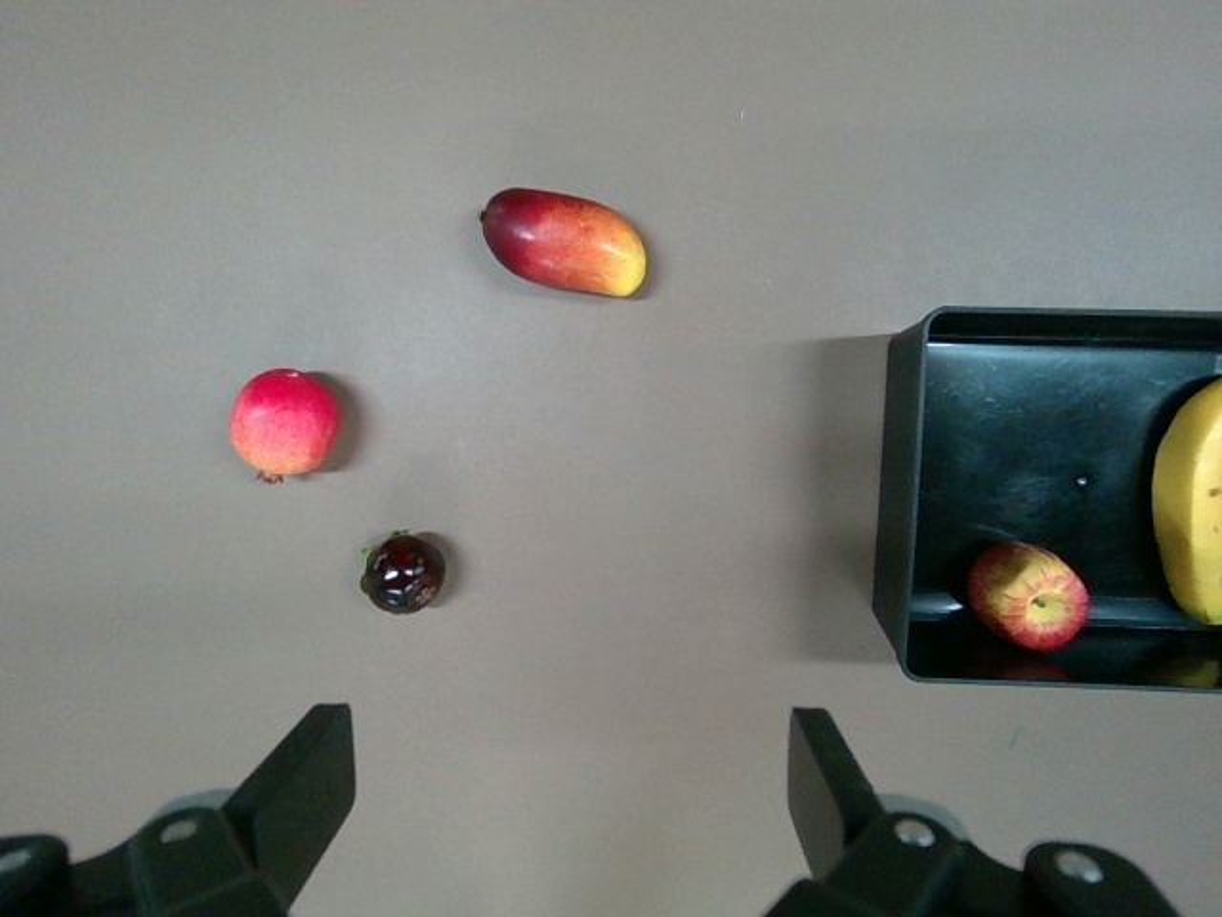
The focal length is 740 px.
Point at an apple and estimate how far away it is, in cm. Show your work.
Position in the image: (1028, 595)
Opposite edges: (992, 629), (1061, 560)
Apparent size = √((1061 - 992)² + (629 - 560)²) = 98 px
Actual size ≈ 6.6 cm
Depth = focal length × actual size / apparent size = 740 × 6.6 / 98 = 49.8 cm
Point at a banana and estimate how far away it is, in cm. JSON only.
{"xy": [1192, 503], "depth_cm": 50.5}
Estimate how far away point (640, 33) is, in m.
0.540
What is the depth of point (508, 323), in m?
0.571
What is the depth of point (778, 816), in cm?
60.7
